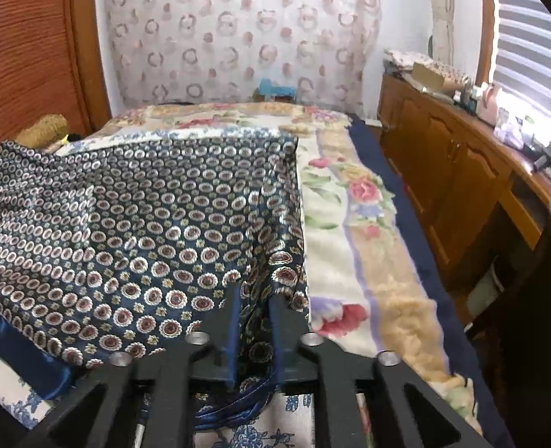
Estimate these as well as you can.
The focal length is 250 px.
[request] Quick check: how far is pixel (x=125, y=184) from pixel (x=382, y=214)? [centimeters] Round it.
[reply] 64cm
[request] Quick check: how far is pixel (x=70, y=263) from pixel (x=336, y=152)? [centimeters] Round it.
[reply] 93cm
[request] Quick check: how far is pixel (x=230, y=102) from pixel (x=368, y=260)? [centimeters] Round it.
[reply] 185cm
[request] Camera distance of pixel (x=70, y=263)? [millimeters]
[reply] 173mm
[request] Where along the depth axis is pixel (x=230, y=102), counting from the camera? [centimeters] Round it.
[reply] 191cm
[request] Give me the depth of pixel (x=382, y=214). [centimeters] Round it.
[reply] 67cm
